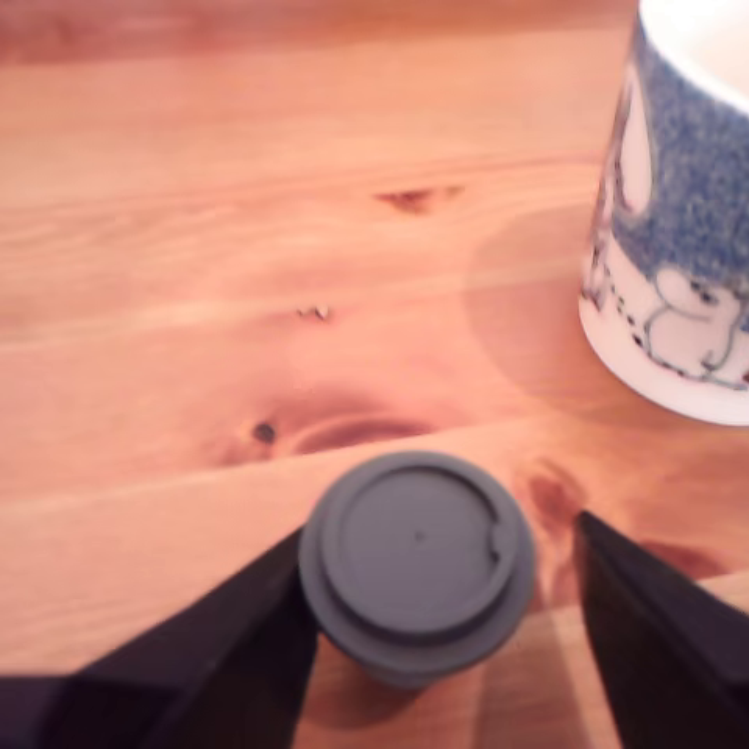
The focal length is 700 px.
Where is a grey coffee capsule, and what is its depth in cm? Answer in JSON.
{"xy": [417, 567], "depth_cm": 10.3}
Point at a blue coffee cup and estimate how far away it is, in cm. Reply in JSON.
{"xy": [745, 236], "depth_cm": 12.9}
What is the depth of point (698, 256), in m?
0.139
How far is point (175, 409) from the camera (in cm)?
16.8
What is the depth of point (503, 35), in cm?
29.3
